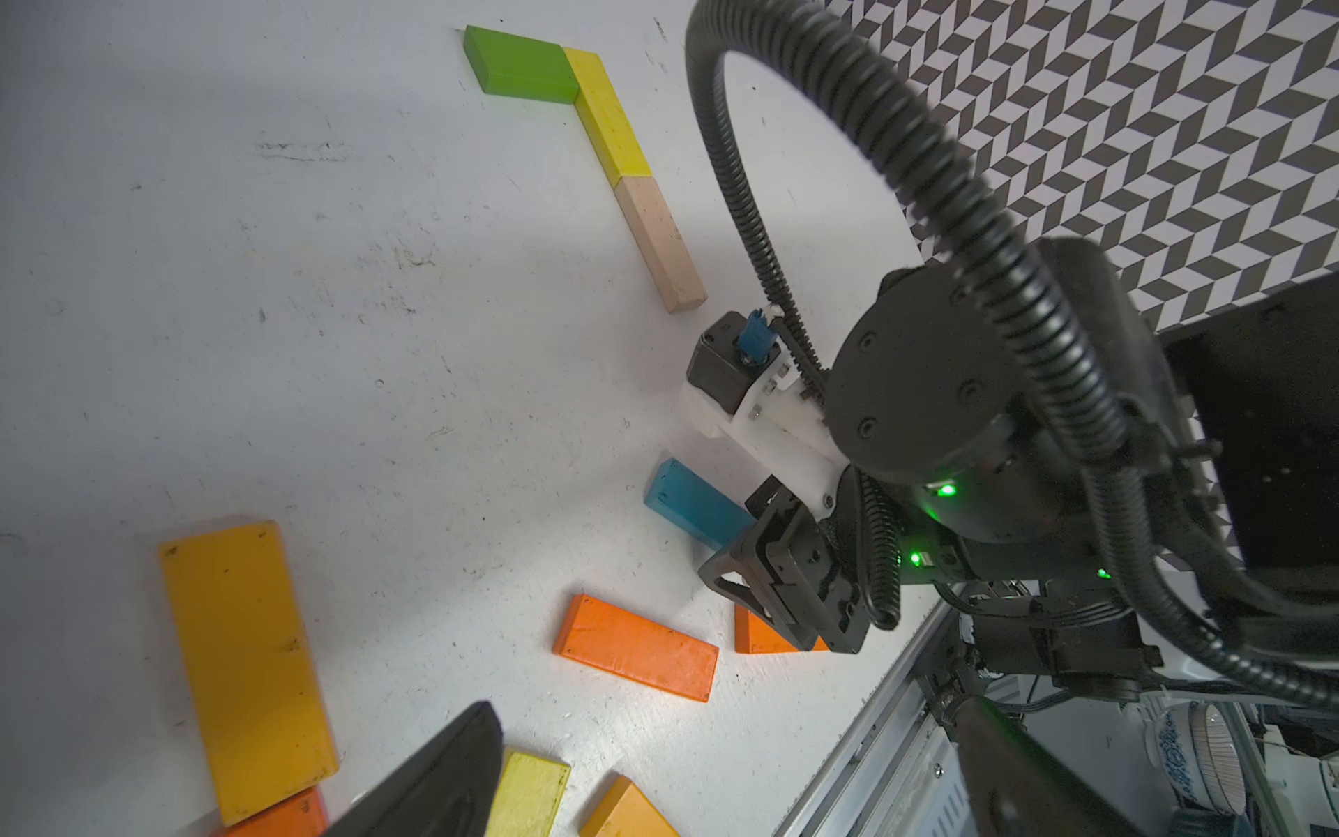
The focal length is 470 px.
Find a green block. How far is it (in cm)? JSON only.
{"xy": [518, 65], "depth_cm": 29.2}
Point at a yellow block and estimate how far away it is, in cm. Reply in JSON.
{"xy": [230, 588], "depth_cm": 16.4}
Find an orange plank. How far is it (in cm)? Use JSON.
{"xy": [607, 637], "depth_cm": 23.8}
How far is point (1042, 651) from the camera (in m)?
0.36
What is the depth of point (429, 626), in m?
0.20
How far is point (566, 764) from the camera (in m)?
0.21
